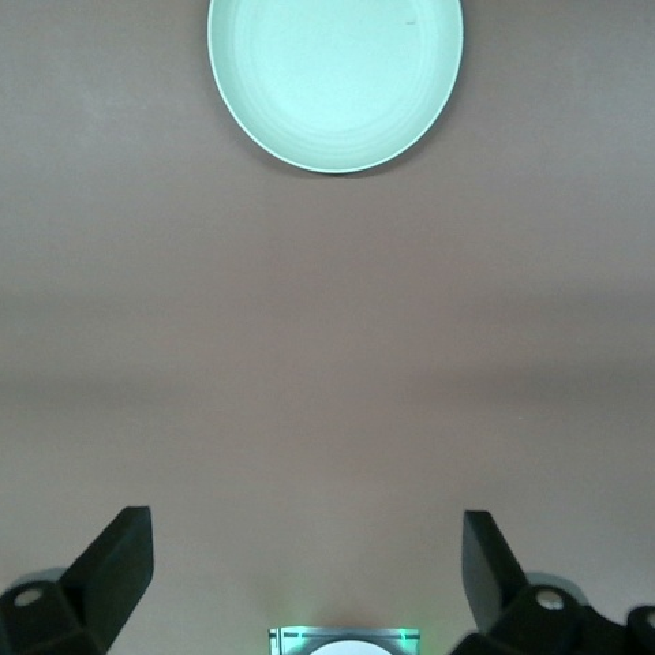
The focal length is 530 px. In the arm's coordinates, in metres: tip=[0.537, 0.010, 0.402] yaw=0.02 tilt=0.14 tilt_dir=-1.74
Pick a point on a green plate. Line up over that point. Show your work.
Green plate: pixel (336, 85)
Spot straight below the gripper: (342, 290)
Gap right in the picture ≈ -0.002 m
Gap up in the picture ≈ 0.197 m
Picture right, in the arm's axes = (cos(yaw), sin(yaw)) = (cos(0.02), sin(0.02)) = (1.000, 0.020)
Picture up, in the arm's axes = (-sin(yaw), cos(yaw)) = (-0.020, 1.000)
Move = gap right · picture right + gap up · picture up = -0.002 · (1.000, 0.020) + 0.197 · (-0.020, 1.000) = (-0.006, 0.197) m
Goal = tip + move = (0.537, 0.010) + (-0.006, 0.197) = (0.531, 0.207) m
Distance to move = √((-0.006)² + 0.197²) = 0.197 m
Lined up to begin with (within 0.02 m)? 0.197 ≥ 0.02, so no
